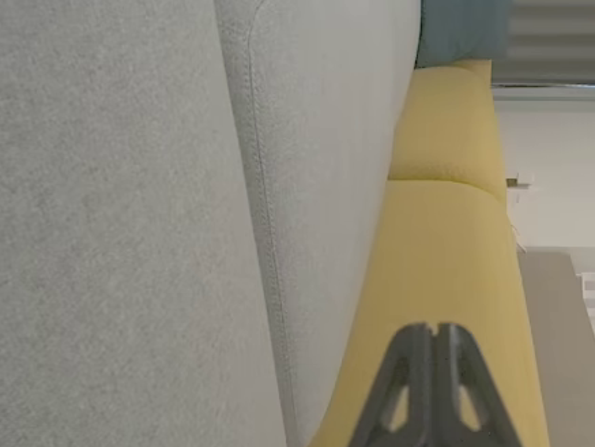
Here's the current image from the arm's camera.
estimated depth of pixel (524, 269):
194.1 centimeters
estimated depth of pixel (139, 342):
28.2 centimeters
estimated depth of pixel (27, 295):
21.8 centimeters
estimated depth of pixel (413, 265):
134.3 centimeters
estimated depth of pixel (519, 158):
275.3 centimeters
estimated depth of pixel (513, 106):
340.1 centimeters
